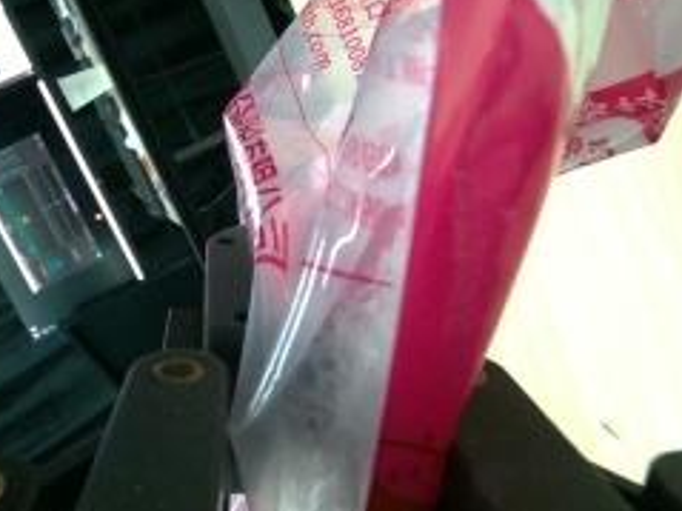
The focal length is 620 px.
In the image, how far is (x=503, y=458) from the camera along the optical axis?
0.214 feet

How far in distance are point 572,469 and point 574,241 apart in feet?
1.01

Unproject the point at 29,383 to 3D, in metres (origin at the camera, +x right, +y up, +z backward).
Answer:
(-1.107, -0.458, -2.053)

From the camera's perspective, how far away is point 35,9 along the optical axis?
1603 millimetres

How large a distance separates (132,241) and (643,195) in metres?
1.65

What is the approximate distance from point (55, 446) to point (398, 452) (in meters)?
2.39

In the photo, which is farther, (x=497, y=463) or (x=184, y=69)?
(x=184, y=69)

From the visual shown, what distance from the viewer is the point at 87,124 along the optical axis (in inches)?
65.61

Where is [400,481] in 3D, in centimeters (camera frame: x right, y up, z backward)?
(0.6, -2.4, -6.7)

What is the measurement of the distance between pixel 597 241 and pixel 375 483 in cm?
29.9

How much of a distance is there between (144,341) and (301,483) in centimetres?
184.8

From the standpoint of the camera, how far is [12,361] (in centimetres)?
202.5

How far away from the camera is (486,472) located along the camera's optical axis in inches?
2.49

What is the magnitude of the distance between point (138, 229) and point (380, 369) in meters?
1.84

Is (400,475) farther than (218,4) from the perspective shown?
No

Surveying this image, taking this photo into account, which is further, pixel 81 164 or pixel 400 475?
pixel 81 164

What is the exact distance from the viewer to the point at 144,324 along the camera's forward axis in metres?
1.80

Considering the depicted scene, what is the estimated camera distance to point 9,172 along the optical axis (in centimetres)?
160.6

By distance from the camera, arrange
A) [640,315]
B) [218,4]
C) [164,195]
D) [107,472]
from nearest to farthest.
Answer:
[107,472], [640,315], [164,195], [218,4]

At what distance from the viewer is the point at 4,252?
1637mm

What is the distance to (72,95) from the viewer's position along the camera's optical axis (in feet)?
4.51

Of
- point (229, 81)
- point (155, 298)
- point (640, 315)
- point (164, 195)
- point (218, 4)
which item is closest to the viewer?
point (640, 315)

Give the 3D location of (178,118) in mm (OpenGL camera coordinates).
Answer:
(-514, 432, -1915)
